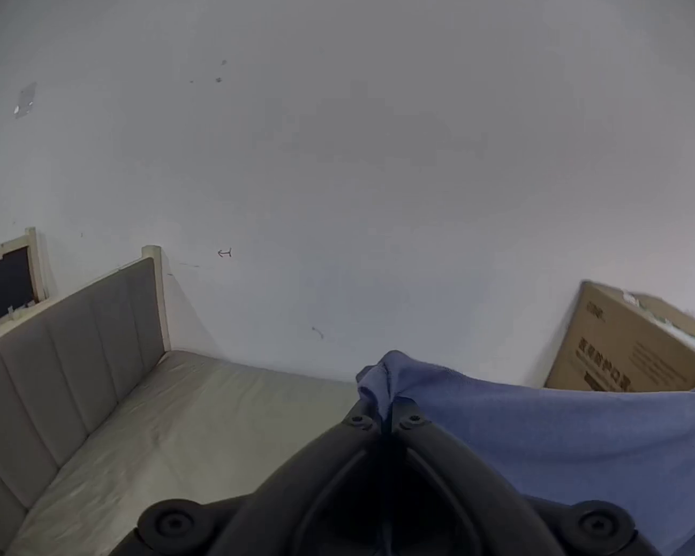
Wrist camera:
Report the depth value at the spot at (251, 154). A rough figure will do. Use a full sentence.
The distance between the lens and the spot at (251, 154) is 0.84 m.

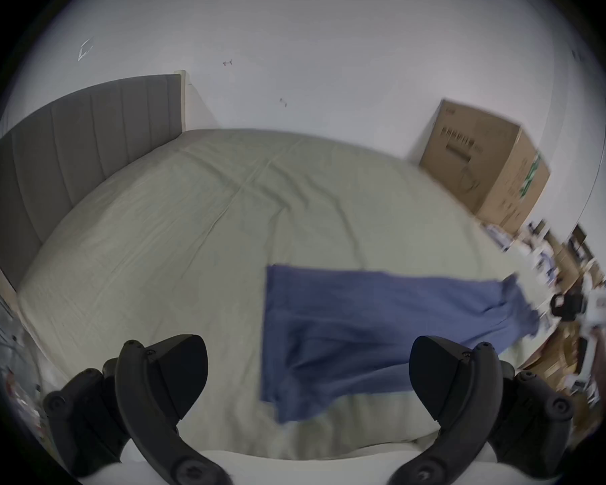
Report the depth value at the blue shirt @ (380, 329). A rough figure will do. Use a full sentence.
The distance between the lens and the blue shirt @ (380, 329) is 0.21 m.

